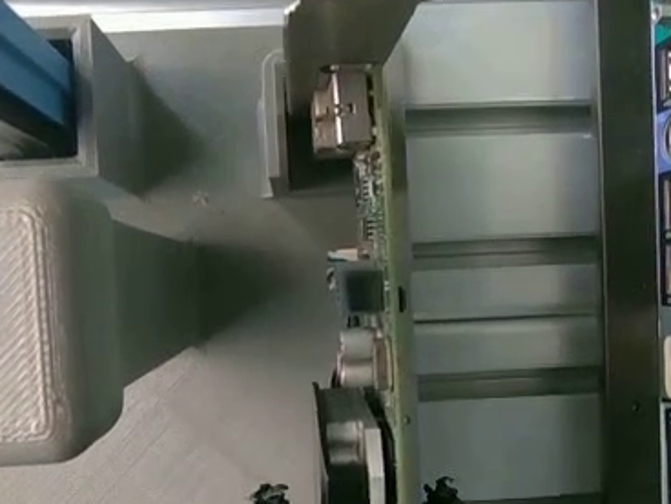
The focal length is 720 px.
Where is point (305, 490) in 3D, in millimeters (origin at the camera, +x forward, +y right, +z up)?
(209, -9, -71)

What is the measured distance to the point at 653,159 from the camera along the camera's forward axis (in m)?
0.20

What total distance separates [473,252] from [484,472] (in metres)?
0.07

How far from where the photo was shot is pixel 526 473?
0.22m

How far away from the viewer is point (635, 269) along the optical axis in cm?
20.2

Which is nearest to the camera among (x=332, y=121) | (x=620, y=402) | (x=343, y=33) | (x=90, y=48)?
(x=343, y=33)

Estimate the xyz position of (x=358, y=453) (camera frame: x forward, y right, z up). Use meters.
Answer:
(0.135, 0.004, -0.038)

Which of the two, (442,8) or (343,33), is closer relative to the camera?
(343,33)

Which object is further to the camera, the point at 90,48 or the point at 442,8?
the point at 442,8

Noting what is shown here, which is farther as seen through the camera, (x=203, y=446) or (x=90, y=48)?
(x=203, y=446)

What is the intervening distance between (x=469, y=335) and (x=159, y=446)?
9.8cm

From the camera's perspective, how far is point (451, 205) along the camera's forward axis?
21.9cm

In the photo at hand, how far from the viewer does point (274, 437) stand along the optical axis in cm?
20.9

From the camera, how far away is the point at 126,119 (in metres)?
0.19

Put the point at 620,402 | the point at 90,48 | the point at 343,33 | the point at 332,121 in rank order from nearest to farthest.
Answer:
the point at 343,33
the point at 332,121
the point at 90,48
the point at 620,402

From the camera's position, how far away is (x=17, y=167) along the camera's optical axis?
0.17 m

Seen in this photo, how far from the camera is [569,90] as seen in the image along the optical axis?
22.0 centimetres

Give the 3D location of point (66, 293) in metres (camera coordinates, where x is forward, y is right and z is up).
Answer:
(0.070, -0.027, -0.004)

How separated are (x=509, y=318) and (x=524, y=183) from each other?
0.135ft

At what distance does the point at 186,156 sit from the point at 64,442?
14.9 cm

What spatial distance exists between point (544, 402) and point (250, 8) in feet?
0.48

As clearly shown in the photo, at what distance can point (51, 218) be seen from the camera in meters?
0.07

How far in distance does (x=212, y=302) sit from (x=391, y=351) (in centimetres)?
9.0
